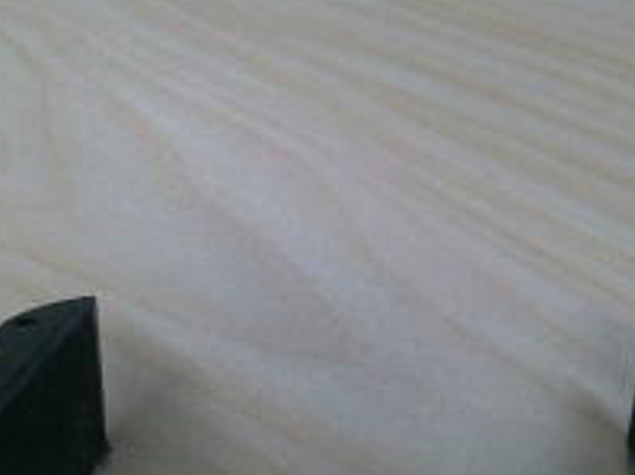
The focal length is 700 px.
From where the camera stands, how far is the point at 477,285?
11.5cm

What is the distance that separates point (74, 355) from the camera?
0.257 ft

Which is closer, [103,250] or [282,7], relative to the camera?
[103,250]

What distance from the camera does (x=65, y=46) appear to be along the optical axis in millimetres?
144

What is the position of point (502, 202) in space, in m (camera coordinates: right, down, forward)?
(0.033, -0.006, 0.124)

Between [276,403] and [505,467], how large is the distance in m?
0.035

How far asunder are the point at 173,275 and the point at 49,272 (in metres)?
0.021

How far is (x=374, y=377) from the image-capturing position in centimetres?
10.5

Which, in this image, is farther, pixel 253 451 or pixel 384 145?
pixel 384 145

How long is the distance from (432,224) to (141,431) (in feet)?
0.194

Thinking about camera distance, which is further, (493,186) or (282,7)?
(282,7)

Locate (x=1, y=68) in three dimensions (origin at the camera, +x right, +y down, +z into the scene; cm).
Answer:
(-6.4, -3.4, 14.0)

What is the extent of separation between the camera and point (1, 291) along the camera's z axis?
11.2 cm

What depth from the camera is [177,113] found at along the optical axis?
0.441 ft

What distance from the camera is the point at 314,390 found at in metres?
0.104

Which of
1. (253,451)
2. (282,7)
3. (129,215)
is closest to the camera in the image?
(253,451)

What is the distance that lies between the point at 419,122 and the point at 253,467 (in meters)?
0.072

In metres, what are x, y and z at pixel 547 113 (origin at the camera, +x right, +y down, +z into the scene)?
(0.044, -0.024, 0.137)

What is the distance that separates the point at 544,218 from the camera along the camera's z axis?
4.84 inches

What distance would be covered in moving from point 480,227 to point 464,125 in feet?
0.077

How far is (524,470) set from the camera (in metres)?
0.098

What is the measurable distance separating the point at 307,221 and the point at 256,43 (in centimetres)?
4.6

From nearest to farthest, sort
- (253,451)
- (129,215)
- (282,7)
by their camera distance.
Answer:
(253,451)
(129,215)
(282,7)
